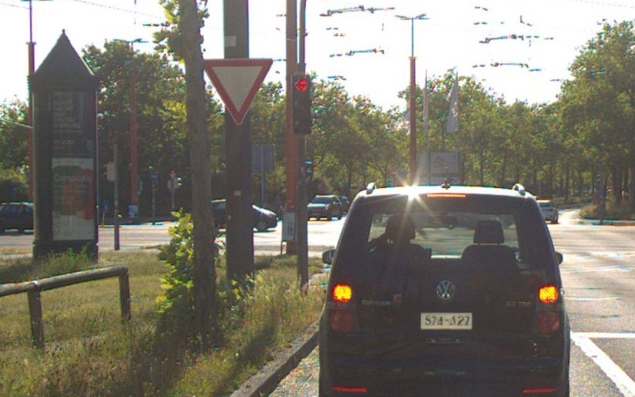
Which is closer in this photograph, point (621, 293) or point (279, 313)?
point (279, 313)

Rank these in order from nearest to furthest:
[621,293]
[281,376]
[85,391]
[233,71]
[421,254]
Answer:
[85,391], [421,254], [281,376], [233,71], [621,293]

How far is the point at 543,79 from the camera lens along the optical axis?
132 feet

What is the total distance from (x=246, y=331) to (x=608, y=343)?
13.1 ft

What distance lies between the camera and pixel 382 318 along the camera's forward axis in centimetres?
809

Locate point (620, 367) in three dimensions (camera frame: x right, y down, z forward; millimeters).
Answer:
(2837, 1517, 11465)

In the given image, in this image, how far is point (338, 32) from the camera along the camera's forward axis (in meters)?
40.6

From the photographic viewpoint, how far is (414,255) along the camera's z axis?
9.70m

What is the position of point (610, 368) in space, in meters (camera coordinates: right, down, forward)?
(2.79, 1.54, 11.66)

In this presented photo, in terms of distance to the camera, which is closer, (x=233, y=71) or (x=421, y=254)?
(x=421, y=254)

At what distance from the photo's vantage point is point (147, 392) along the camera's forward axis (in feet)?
28.5

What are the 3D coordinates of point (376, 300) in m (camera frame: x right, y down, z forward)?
(0.38, 0.62, 8.01)

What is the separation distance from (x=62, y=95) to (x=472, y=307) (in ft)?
78.4

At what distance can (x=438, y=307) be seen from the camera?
26.1 ft

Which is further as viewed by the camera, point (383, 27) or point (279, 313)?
point (383, 27)

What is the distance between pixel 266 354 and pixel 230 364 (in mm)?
880

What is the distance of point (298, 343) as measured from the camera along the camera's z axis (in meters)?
12.6

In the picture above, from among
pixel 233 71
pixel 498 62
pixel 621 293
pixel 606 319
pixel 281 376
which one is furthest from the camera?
pixel 498 62

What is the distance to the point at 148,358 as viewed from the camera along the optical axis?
34.3 feet

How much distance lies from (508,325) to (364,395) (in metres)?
1.01

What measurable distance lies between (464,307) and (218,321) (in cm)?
478

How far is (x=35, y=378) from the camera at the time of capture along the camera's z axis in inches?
328

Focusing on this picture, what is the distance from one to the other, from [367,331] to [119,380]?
197cm
